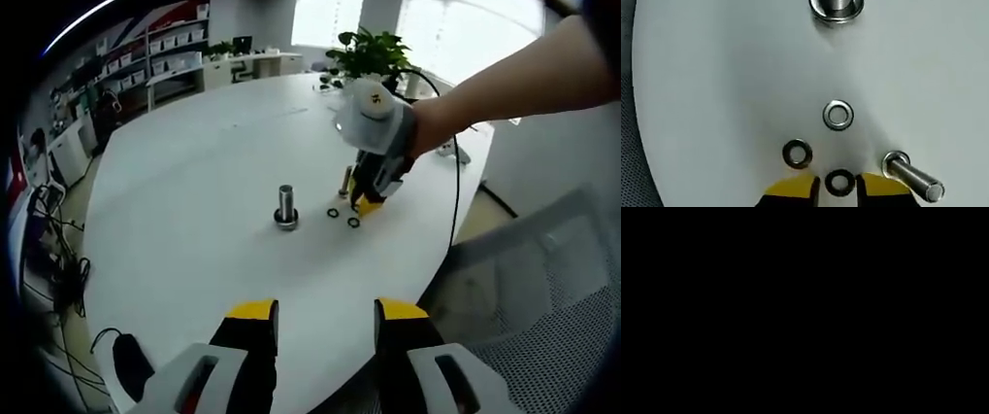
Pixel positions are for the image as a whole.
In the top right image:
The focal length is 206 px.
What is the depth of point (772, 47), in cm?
13.8
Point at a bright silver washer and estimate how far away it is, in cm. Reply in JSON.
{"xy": [838, 115], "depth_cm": 13.0}
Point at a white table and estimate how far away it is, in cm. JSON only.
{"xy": [719, 47], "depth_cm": 14.0}
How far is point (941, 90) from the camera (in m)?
0.13
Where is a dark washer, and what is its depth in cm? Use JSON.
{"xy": [840, 182], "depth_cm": 12.2}
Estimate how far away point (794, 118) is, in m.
0.13
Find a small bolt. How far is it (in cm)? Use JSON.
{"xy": [913, 178], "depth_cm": 8.4}
